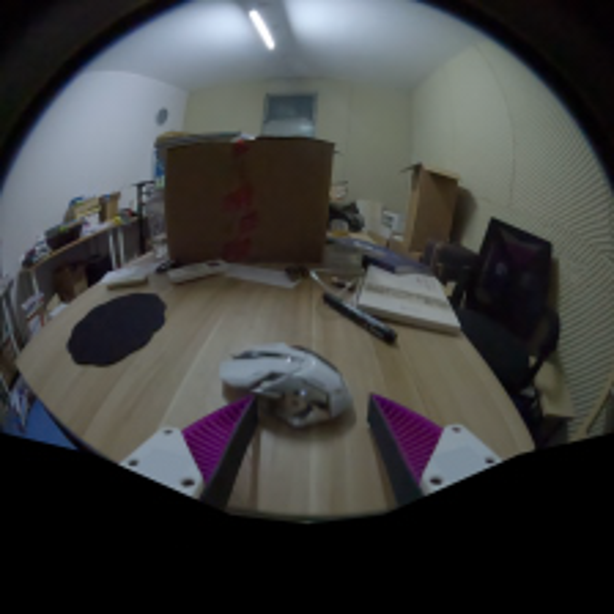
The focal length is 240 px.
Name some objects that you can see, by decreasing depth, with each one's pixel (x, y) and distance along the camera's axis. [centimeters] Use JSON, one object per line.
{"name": "cardboard box", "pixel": [434, 193], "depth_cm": 167.3}
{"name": "cardboard box", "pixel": [261, 198], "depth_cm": 50.9}
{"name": "open notebook", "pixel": [420, 300], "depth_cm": 39.4}
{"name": "black marker pen", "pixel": [363, 319], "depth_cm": 33.4}
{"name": "white computer mouse", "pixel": [302, 387], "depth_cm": 18.3}

